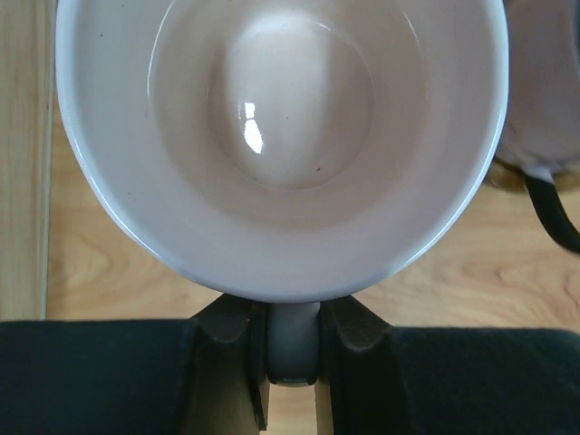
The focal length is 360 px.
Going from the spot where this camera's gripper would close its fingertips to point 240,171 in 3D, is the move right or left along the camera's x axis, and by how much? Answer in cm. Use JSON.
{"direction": "left", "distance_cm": 2.0}

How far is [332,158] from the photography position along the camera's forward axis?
14.0cm

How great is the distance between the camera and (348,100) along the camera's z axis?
0.14 meters

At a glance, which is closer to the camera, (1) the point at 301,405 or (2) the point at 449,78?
(2) the point at 449,78

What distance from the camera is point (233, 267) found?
0.09 m

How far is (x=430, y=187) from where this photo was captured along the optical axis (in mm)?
99

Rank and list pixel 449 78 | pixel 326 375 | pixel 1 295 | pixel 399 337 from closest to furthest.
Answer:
pixel 399 337 → pixel 326 375 → pixel 449 78 → pixel 1 295

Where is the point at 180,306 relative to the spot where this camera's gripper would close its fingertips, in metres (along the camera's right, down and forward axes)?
(-0.067, 0.032, 0.059)

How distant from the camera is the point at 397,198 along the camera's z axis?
0.343ft

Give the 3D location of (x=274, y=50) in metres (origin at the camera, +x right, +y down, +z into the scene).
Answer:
(-0.009, -0.069, 0.142)

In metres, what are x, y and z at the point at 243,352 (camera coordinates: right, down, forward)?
(-0.009, 0.023, 0.061)

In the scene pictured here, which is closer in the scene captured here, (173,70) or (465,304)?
(173,70)

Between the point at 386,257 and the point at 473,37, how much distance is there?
0.204ft

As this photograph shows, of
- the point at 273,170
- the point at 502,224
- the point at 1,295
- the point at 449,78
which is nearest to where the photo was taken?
the point at 449,78

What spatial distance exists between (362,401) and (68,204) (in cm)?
20.9

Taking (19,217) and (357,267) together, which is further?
(19,217)

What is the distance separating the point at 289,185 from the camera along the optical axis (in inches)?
5.52

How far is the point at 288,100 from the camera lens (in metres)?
0.14

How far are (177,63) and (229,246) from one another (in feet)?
0.22

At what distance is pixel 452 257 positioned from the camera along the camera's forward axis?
0.20m

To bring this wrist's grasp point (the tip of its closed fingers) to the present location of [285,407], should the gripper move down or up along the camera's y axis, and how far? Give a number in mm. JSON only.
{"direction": "down", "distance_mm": 95}

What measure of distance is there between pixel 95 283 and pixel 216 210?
144mm

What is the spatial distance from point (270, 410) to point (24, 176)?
7.48 inches

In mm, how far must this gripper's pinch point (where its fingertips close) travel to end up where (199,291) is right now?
84

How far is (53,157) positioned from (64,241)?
49mm

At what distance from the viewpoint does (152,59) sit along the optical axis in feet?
0.35

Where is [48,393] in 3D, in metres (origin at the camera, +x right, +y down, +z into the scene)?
(-0.022, 0.015, 0.031)
